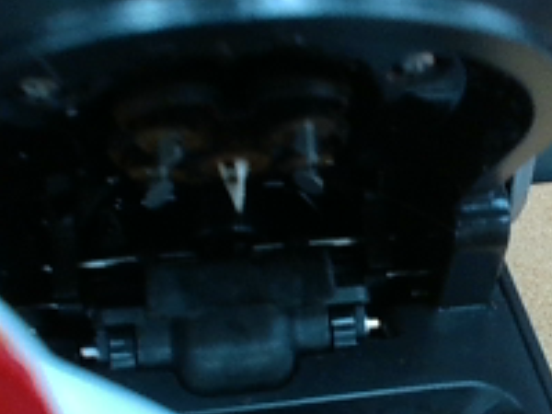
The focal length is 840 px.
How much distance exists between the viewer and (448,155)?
0.469 ft

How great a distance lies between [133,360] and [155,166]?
0.052 meters

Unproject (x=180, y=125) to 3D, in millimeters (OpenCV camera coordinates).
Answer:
(-12, -11, 111)

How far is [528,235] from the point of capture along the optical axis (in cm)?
54.4

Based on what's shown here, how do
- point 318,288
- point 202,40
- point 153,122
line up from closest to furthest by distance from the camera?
point 202,40
point 153,122
point 318,288

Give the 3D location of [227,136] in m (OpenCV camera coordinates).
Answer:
(-0.007, -0.010, 0.116)

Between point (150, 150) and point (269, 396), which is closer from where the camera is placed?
point (150, 150)

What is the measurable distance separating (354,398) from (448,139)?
5.2 centimetres

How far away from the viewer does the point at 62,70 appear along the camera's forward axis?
0.084m

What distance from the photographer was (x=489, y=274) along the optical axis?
0.166 m

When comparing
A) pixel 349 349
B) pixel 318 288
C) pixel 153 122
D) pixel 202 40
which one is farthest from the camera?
pixel 349 349

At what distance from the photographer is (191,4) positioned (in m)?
0.078

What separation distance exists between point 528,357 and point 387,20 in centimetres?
10.0

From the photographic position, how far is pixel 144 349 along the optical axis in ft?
0.524

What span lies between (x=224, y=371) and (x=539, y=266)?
409 mm

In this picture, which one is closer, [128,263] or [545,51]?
[545,51]

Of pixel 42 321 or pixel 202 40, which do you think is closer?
pixel 202 40

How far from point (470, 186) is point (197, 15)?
0.080 meters

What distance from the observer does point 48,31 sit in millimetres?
80

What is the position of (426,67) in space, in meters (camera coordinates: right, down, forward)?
(0.020, -0.019, 0.115)

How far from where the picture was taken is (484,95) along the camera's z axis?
118 millimetres

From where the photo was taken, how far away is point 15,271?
158 mm

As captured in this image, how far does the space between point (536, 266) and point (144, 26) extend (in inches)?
19.05
